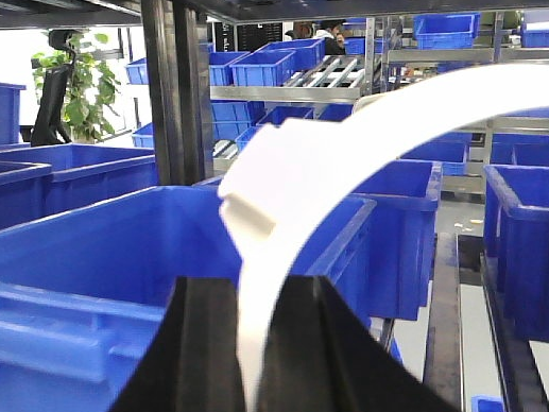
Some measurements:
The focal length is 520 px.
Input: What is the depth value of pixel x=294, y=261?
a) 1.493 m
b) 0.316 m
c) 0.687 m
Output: c)
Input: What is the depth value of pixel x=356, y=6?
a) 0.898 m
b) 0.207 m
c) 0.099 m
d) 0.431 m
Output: a)
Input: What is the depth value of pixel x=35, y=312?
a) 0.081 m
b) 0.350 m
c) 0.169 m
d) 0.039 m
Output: b)
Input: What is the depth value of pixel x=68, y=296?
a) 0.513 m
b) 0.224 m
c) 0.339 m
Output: c)
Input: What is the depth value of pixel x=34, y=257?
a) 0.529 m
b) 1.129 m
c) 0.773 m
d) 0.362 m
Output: a)
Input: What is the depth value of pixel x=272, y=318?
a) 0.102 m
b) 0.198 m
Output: a)
